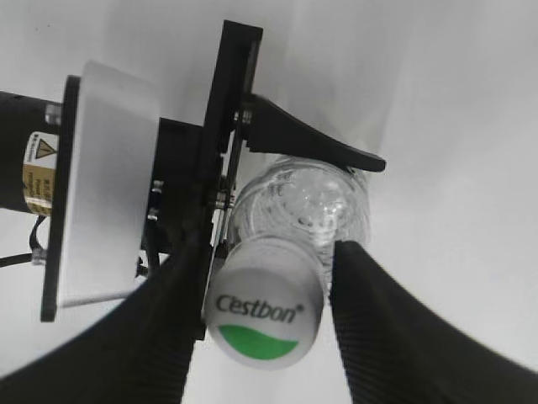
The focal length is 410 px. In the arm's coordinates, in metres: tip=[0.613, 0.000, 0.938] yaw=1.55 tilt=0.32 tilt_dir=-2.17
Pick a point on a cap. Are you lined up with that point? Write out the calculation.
Cap: at (263, 316)
Going straight down, the gripper lands at: (267, 273)
Offset right in the image ≈ 0.003 m
Offset up in the image ≈ -0.005 m
Image right, in the arm's axes = (cos(yaw), sin(yaw)) = (cos(1.55), sin(1.55)) = (0.021, 1.000)
Image up, in the arm's axes = (-sin(yaw), cos(yaw)) = (-1.000, 0.021)
Move = offset right × image right + offset up × image up = 0.003 × (0.021, 1.000) + (-0.005) × (-1.000, 0.021) = (0.005, 0.003) m
New position = tip + move = (0.613, 0.000) + (0.005, 0.003) = (0.618, 0.003) m
Length of the move = √(0.005² + 0.003²) = 0.006 m
Lined up (within 0.02 m)? 0.006 < 0.02, so yes
